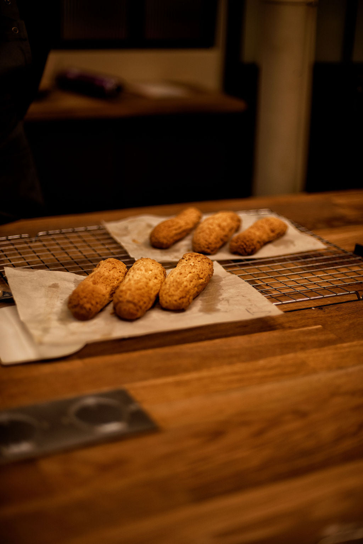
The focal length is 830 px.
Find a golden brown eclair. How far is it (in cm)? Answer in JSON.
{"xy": [96, 289], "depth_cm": 121.6}
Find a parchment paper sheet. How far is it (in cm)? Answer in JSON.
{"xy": [145, 225], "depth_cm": 148.7}
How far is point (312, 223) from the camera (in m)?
1.550
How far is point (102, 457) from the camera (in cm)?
102.9
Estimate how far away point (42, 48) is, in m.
1.571
